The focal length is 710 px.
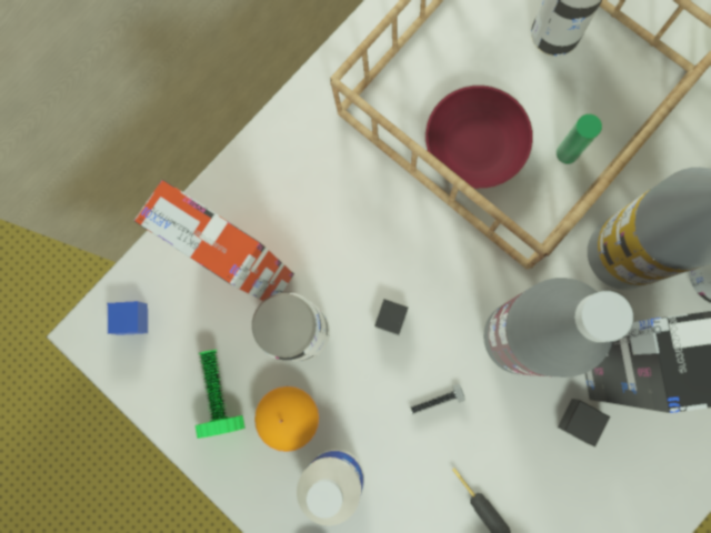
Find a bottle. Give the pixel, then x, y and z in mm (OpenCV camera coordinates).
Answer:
[556, 329], at (139, 44, 495)

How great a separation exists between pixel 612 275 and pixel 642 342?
0.164 m

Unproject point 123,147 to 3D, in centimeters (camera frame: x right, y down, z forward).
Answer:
(-39.1, -20.2, 120.7)

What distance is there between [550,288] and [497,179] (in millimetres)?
230

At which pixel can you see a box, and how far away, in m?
(213,242), 0.563 m

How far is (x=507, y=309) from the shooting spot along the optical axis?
0.602 meters

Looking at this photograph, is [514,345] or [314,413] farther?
[314,413]

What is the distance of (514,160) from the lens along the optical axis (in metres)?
0.739

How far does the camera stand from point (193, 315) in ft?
2.459

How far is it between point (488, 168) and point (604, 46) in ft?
0.608

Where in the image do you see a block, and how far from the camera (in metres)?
[391, 317], 0.712 metres

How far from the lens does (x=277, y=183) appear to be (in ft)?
2.508

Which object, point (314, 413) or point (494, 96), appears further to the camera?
point (494, 96)

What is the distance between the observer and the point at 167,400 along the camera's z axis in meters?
0.739

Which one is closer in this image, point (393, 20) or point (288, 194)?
point (393, 20)

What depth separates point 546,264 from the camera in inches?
28.98

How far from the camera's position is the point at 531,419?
0.715m

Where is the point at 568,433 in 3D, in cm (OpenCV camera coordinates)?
(21.0, 16.5, 70.5)

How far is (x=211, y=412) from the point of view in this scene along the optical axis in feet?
2.310

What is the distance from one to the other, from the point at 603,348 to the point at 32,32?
2.431ft
